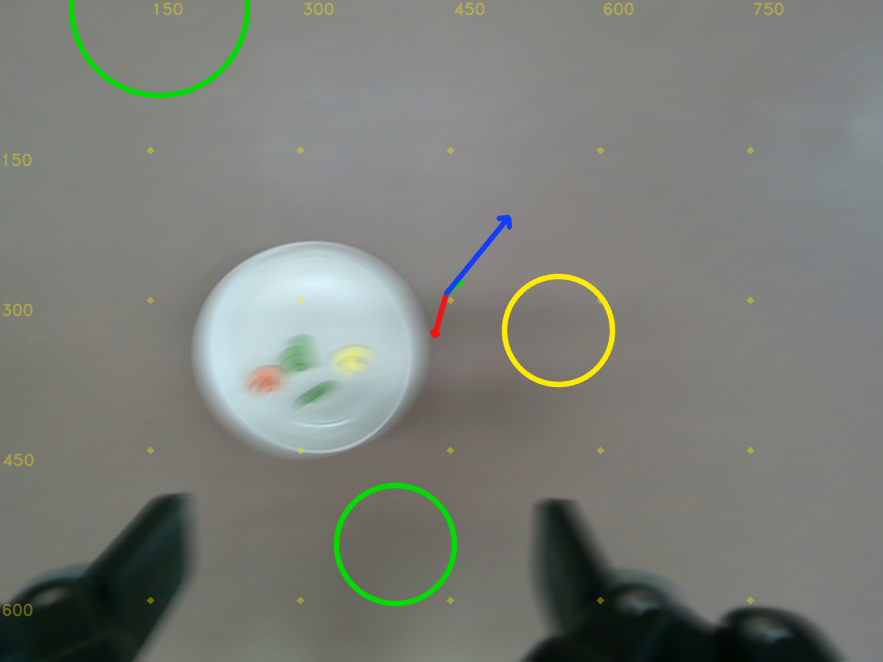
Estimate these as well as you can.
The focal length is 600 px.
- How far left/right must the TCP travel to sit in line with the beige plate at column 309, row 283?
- left: 0.076 m
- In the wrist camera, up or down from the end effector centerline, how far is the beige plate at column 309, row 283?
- up: 0.026 m
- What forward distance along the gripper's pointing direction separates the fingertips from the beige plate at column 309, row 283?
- 0.393 m
